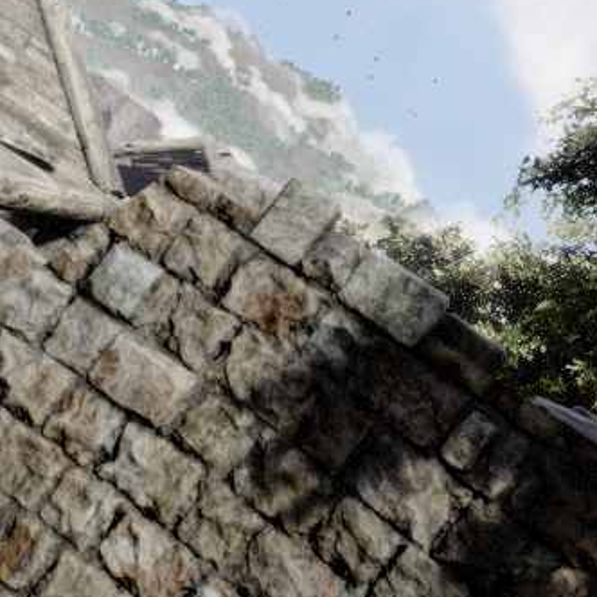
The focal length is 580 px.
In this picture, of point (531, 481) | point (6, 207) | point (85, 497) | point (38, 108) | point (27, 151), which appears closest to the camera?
point (531, 481)

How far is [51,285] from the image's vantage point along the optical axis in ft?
11.6

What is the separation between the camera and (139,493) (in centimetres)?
329

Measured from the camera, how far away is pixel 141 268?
3415 millimetres

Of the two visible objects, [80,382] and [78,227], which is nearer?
[80,382]

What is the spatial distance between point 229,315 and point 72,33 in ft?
25.2

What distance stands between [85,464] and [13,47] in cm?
812

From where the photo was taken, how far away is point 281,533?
317cm

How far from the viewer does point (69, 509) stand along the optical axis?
10.9 feet

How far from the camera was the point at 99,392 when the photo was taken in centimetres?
340

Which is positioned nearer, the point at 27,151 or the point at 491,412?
the point at 491,412

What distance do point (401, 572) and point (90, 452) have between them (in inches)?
75.0

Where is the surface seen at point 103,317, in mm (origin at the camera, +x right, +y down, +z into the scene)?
(-1185, 124, 3470)

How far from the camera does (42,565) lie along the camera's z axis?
10.8ft

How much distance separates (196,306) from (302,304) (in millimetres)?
635

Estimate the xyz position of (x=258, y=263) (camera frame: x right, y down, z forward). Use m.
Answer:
(-0.24, -0.20, 3.42)

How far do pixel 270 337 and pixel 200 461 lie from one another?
82cm

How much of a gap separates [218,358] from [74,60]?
7.34 meters

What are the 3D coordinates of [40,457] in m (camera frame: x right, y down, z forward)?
(-1.55, 0.96, 3.38)

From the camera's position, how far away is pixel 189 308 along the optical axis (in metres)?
3.42

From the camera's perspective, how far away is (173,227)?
138 inches

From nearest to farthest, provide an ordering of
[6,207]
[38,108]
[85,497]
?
[85,497], [6,207], [38,108]
